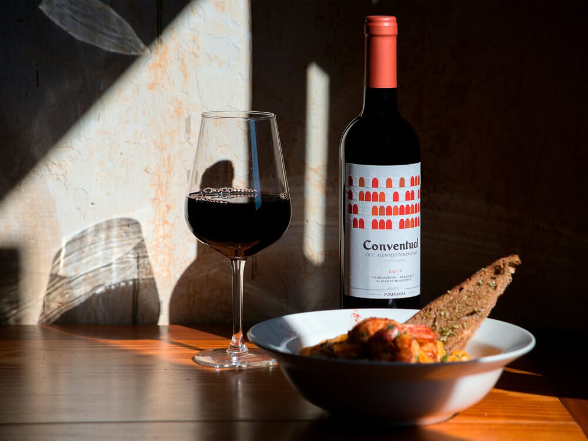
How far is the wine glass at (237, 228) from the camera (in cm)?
126.5
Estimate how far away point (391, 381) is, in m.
1.077
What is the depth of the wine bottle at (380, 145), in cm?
128.9
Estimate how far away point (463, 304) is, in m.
1.204
